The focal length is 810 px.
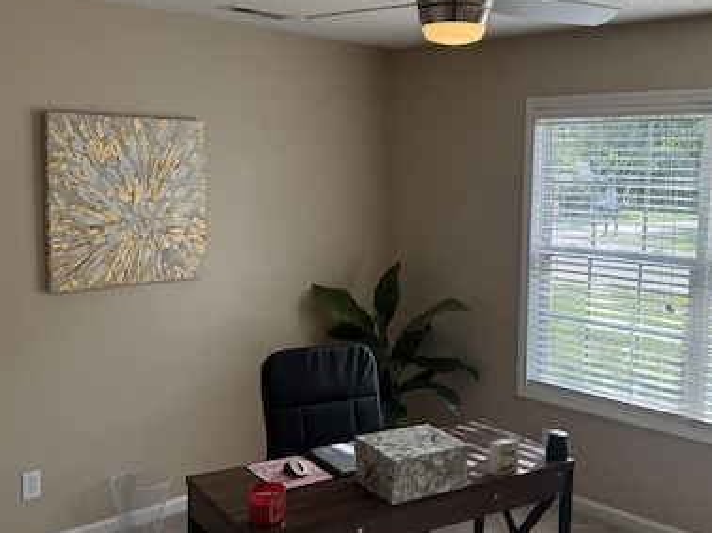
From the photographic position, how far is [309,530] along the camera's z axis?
221 cm

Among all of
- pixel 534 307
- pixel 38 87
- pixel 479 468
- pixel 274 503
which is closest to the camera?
pixel 274 503

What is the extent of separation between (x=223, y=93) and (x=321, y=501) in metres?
2.26

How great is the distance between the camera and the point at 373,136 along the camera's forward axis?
464 cm

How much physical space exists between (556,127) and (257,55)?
1534mm

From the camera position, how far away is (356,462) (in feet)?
8.27

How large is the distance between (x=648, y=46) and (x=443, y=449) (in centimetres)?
216

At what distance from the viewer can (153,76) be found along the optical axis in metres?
3.70

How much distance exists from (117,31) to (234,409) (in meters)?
1.91

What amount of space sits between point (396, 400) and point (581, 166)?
1.57 m

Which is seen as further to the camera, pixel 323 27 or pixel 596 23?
pixel 323 27

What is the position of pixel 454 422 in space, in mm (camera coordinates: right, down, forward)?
(555, 871, 4504)

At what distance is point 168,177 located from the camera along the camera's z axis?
12.3ft

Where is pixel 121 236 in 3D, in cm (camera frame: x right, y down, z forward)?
(-103, -13, 365)

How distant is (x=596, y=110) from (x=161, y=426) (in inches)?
100

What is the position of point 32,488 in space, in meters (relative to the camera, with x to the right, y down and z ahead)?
(-1.37, 0.94, 3.55)

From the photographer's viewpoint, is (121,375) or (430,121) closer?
(121,375)

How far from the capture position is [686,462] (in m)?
3.59

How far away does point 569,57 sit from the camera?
383cm

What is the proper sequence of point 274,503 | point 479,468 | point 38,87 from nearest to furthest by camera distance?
point 274,503 < point 479,468 < point 38,87

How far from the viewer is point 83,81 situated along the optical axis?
3499 mm

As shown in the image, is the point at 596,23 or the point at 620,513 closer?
the point at 596,23

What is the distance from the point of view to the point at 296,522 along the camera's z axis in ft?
7.32
